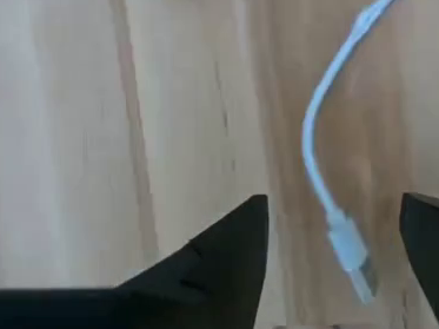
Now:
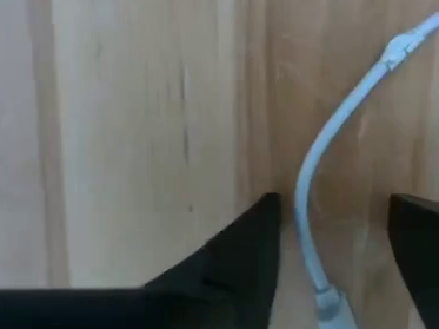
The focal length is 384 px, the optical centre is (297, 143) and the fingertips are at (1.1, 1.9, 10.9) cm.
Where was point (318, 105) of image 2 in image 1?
[314, 75]
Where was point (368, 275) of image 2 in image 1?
[377, 205]
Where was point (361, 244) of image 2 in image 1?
[366, 179]
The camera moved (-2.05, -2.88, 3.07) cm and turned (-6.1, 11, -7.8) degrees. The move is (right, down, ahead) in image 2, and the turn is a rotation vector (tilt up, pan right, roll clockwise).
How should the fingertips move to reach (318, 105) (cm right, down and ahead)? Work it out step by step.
Same point in image 1: (314, 75)
Lens distortion: small
Corrected for the turn = (314, 75) rotated by (6.1, -11, 7.8) degrees = (252, 29)
Disparity in y = 29 - 105 = -76 px
Pixels from centre = 29 - 143 = -114 px
Depth = (focal length · move down - pixels from centre · move ahead) / disparity = (384 · (-2.88) - (-114) · 3.07) / (-76) = (-1105.92 - (-349.98)) / (-76) = -755.94 / (-76) = 9.9 cm
Right of the camera = (x - centre x) · depth / focal length = (318 - 297) · 9.9 / 384 = 0.5 cm
Down from the camera = (y - centre y) · depth / focal length = (105 - 143) · 9.9 / 384 = -1.0 cm
Offset = (right, down, depth) - fingertips = (0.5, -1.0, 9.9) - (1.1, 1.9, 10.9) = (-0.6, -2.9, -1.0) cm
Would the fingertips close on that exact spot? no
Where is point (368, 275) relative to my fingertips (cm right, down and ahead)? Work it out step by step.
Same point in image 1: (377, 205)
Lens distortion: small
Corrected for the turn = (377, 205) rotated by (6.1, -11, 7.8) degrees = (296, 168)
Disparity in y = 168 - 275 = -107 px
Pixels from centre = 168 - 143 = 25 px
Depth = (focal length · move down - pixels from centre · move ahead) / disparity = (384 · (-2.88) - 25 · 3.07) / (-107) = (-1105.92 - 76.75) / (-107) = -1182.67 / (-107) = 11.1 cm
Right of the camera = (x - centre x) · depth / focal length = (368 - 297) · 11.1 / 384 = 2.1 cm
Down from the camera = (y - centre y) · depth / focal length = (275 - 143) · 11.1 / 384 = 3.8 cm
Offset = (right, down, depth) - fingertips = (2.1, 3.8, 11.1) - (1.1, 1.9, 10.9) = (1.0, 1.9, 0.2) cm
Would the fingertips close on that exact spot? no
